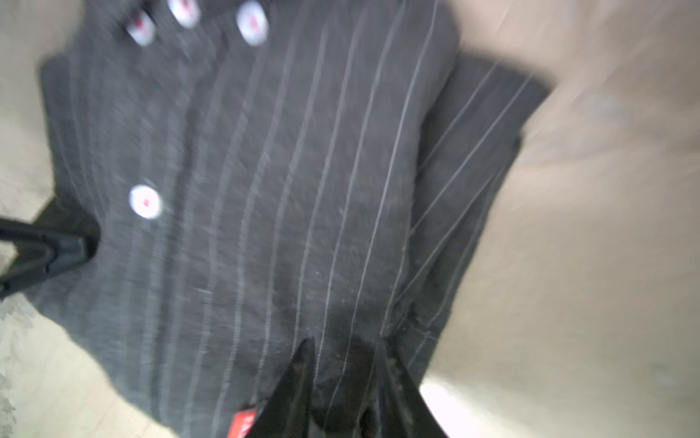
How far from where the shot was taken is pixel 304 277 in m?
0.10

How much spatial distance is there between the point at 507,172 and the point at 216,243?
0.12 metres

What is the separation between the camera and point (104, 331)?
109mm

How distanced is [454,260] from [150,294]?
0.430 feet

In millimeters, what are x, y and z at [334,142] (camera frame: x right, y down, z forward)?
(-5, -28, 98)

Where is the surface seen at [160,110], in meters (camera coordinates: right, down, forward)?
(-0.086, -0.046, 0.114)

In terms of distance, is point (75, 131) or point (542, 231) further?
point (75, 131)

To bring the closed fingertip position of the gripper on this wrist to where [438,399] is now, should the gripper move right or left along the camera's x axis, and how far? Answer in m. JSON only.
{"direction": "right", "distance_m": 0.043}

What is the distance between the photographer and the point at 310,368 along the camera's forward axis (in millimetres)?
85

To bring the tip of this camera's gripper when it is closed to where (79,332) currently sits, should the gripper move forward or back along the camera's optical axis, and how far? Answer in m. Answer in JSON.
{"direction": "forward", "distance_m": 0.021}

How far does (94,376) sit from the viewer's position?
181 millimetres

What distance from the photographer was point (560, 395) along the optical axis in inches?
3.87

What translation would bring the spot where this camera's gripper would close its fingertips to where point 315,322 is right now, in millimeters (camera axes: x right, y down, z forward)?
(-11, -10, 5)

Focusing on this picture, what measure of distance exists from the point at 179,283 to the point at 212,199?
0.04 meters

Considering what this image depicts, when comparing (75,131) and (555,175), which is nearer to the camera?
(555,175)

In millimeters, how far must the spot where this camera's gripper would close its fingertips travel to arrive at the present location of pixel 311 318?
18

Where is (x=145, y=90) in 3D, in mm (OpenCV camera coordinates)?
(-97, -57, 119)

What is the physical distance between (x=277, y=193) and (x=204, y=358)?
69 millimetres

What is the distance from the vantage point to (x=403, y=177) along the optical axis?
3.83 inches

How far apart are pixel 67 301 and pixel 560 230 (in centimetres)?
22.8

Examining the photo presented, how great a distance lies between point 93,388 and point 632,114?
0.34 metres

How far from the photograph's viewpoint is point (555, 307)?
0.10 metres

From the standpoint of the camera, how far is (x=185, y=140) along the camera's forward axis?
0.336ft

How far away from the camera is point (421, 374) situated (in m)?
0.11

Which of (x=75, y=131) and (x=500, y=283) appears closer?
(x=500, y=283)
